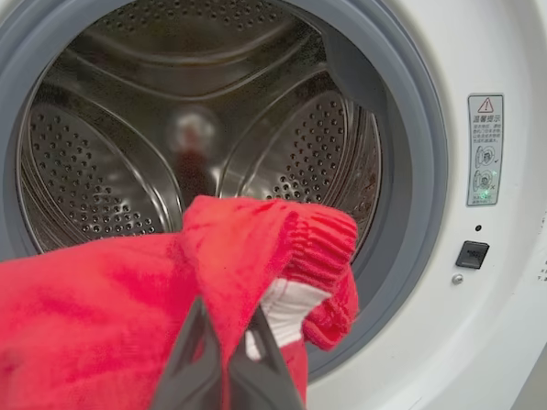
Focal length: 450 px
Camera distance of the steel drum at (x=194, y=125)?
~61.7 centimeters
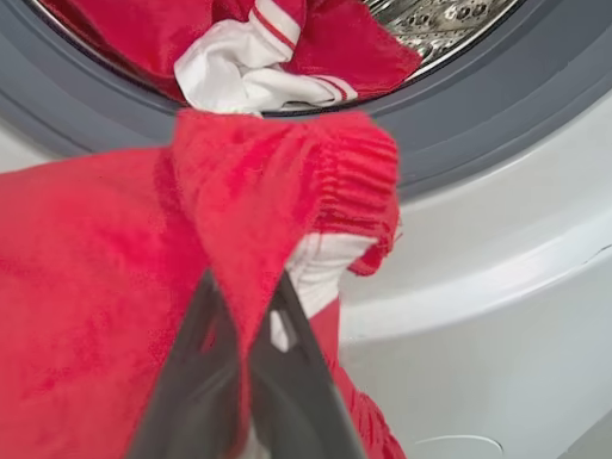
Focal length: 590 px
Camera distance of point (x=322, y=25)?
~32.8 centimeters
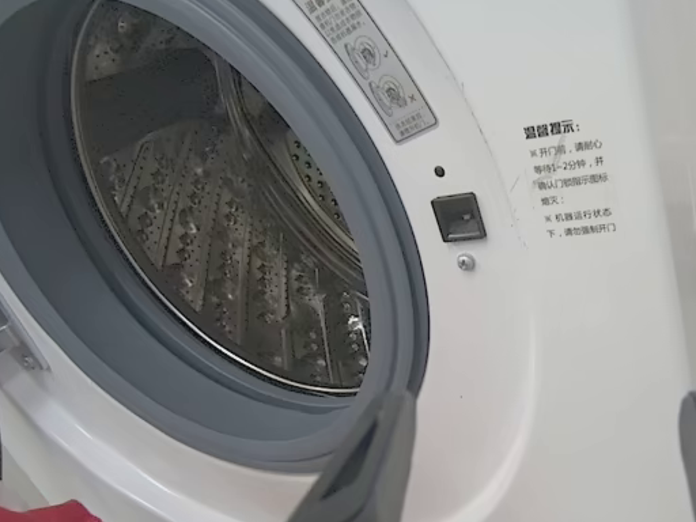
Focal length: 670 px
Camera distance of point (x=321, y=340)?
~54.7 centimeters
